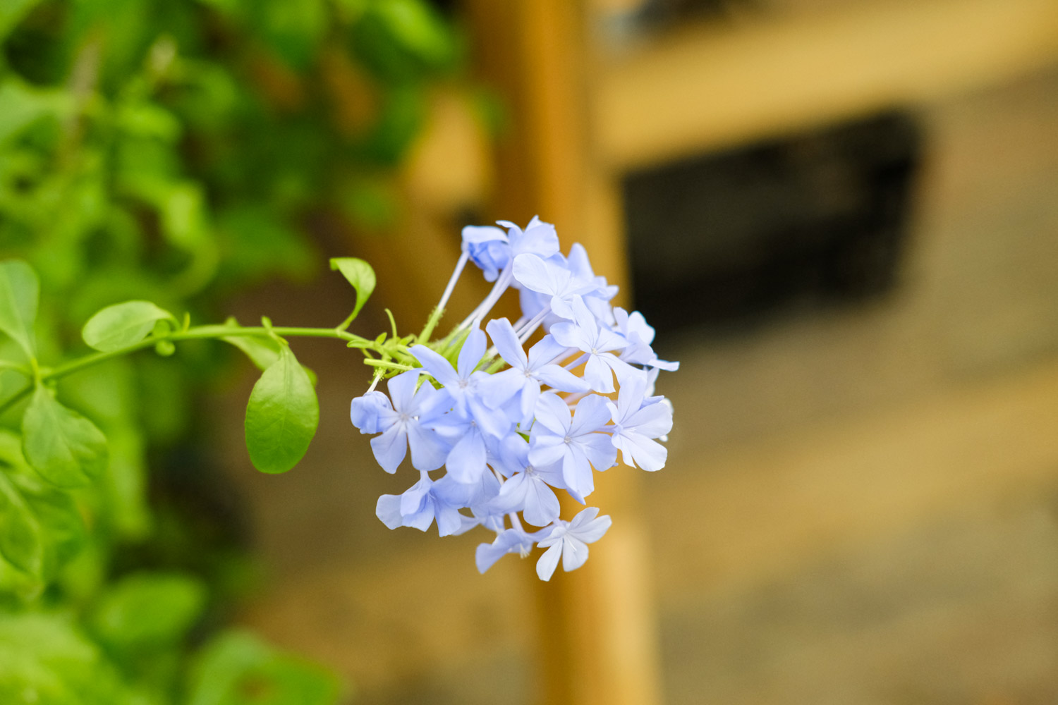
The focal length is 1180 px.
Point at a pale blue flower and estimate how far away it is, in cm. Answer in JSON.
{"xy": [527, 370], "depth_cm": 28.6}
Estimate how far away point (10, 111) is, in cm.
38.2
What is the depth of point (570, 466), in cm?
28.2
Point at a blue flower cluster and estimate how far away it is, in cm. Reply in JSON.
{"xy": [523, 405], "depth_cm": 27.7}
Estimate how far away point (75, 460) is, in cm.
31.4
